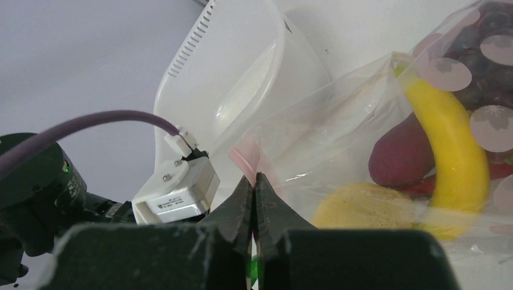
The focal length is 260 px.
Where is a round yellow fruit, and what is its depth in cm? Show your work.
Position in the image: (363, 206)
Edges: (319, 205), (414, 205)
Apparent size = 414 - 319 = 95 px
Physical size ≈ 7.6 cm
Distance from the camera = focal length · physical size / apparent size = 260 · 7.6 / 95 = 20.8 cm
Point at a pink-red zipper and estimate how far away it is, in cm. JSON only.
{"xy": [244, 158], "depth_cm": 13.7}
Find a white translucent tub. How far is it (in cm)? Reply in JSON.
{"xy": [242, 78], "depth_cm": 52.5}
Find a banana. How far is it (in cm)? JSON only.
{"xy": [454, 150], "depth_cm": 17.9}
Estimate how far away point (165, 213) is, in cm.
19.5
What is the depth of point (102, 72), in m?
0.690
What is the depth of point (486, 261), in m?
0.233
